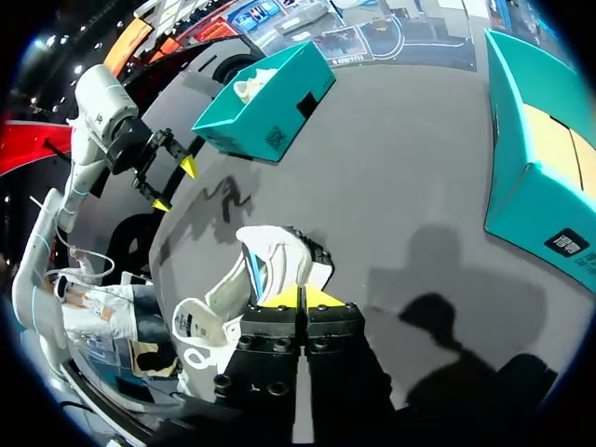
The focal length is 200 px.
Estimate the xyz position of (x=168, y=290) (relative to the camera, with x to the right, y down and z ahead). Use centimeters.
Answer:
(-44.9, 25.3, 51.6)

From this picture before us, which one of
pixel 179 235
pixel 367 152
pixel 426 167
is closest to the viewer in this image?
pixel 426 167

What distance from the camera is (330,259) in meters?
0.27

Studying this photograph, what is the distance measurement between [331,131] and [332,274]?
26.9 centimetres

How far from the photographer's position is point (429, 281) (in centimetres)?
18.6

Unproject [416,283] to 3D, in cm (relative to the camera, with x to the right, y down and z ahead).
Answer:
(13.5, 8.1, 19.4)

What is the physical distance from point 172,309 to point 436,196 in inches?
27.62

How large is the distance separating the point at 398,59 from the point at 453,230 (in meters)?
0.46

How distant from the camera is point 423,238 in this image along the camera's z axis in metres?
0.21

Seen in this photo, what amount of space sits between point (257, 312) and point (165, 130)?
0.33 meters

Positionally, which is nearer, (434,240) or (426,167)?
(434,240)

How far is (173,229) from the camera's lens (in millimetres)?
651

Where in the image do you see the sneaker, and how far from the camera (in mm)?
(270, 261), 198 mm

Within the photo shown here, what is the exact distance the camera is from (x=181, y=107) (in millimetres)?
1840

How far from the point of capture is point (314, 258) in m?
0.25

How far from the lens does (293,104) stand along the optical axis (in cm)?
38.7

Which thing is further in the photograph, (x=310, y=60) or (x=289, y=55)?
(x=289, y=55)

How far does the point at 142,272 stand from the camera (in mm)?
1834
